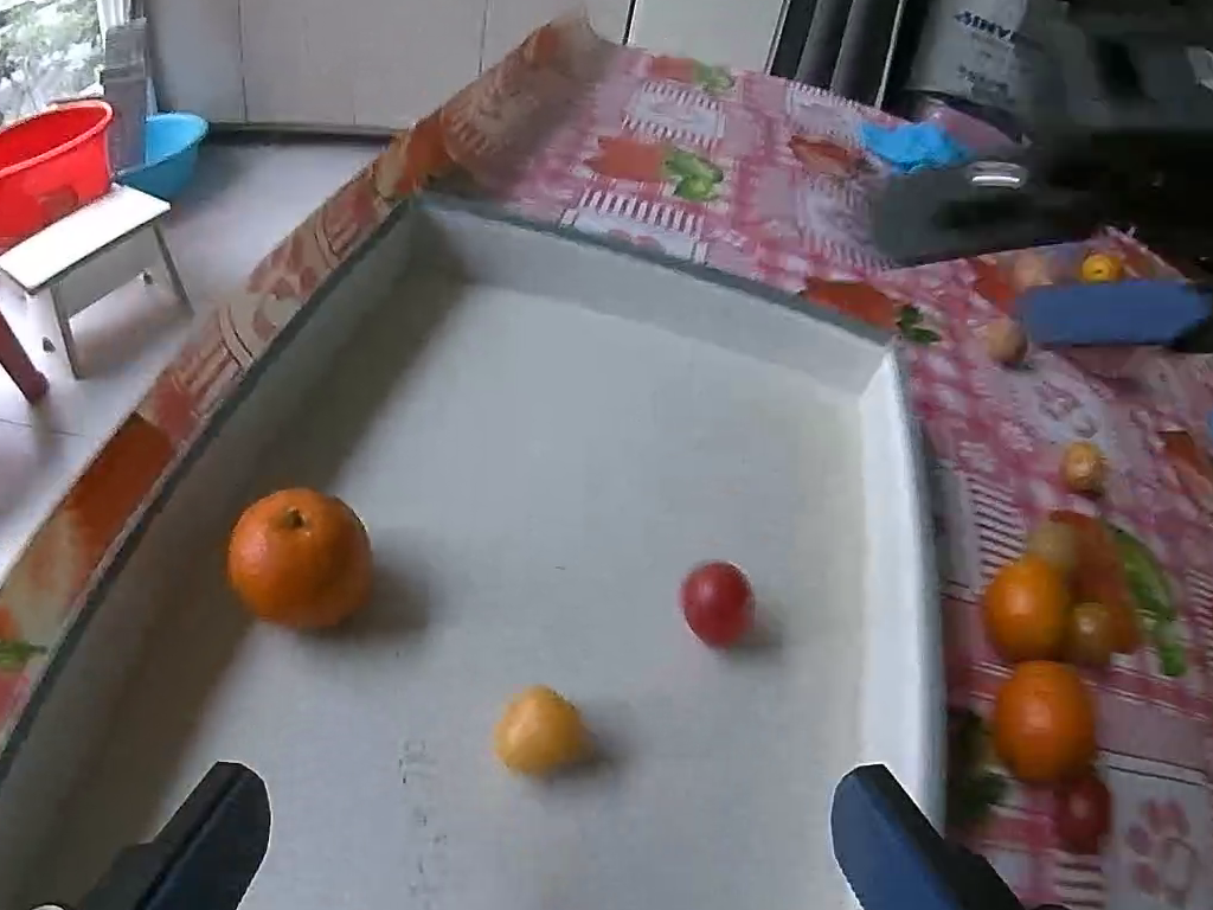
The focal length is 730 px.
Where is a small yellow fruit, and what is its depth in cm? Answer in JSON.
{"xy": [539, 730], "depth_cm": 17.0}
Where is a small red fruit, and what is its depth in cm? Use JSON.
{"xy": [717, 600], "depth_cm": 19.9}
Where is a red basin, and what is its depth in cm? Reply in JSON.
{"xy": [36, 165], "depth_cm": 90.3}
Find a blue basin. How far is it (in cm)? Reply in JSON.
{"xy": [175, 147], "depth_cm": 130.6}
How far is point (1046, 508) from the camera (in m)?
0.275
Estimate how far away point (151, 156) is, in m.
1.297
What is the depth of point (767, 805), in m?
0.183
